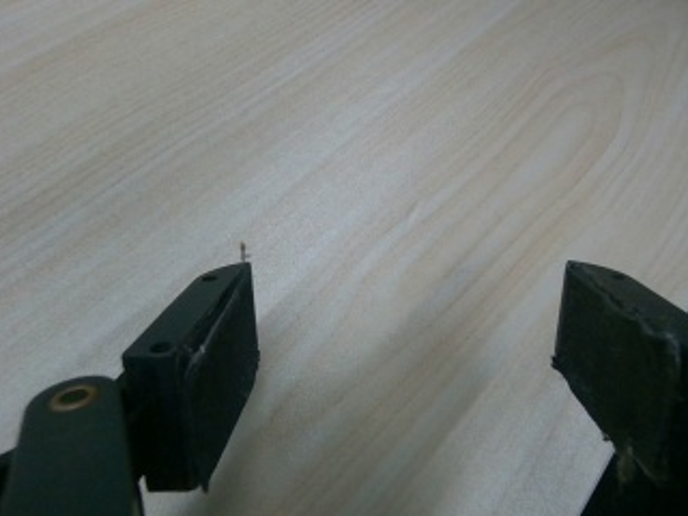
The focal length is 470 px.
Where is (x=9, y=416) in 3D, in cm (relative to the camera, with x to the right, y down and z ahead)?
(-7.1, 3.3, 10.2)

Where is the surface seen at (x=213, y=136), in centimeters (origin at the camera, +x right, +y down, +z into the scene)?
(-3.7, -3.5, 13.7)

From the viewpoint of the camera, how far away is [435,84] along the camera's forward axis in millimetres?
156

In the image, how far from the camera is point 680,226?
14.6 centimetres

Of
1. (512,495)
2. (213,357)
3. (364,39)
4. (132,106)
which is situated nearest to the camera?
(213,357)

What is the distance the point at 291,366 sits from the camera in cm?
11.3

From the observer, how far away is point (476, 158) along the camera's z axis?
146mm

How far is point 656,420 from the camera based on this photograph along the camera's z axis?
6.2cm

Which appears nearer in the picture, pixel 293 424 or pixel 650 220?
pixel 293 424

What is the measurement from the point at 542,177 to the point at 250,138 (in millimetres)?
92

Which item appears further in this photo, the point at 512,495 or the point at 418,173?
the point at 418,173

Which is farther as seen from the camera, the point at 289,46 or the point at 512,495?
the point at 289,46

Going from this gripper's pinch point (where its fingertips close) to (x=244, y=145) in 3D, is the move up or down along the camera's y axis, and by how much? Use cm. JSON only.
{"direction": "up", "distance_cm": 4.0}

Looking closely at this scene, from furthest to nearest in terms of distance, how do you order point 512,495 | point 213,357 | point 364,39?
point 364,39 > point 512,495 > point 213,357

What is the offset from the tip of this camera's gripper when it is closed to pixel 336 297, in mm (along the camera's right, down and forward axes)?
(-18, 3, 9)

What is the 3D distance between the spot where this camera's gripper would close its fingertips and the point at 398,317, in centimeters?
1.2

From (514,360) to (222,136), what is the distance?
103mm

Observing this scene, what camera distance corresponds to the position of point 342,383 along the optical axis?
113mm

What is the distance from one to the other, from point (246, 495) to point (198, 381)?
4.8cm

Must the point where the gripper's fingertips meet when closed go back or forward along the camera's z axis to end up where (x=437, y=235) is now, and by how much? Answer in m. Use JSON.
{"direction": "forward", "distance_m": 0.020}

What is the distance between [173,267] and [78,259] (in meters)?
0.02

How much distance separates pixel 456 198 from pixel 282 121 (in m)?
0.06

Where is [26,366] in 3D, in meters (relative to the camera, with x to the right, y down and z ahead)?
(-0.070, 0.024, 0.107)

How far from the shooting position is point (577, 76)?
0.549 feet

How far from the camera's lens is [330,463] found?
0.11 metres

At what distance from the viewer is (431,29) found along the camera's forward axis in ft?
0.55
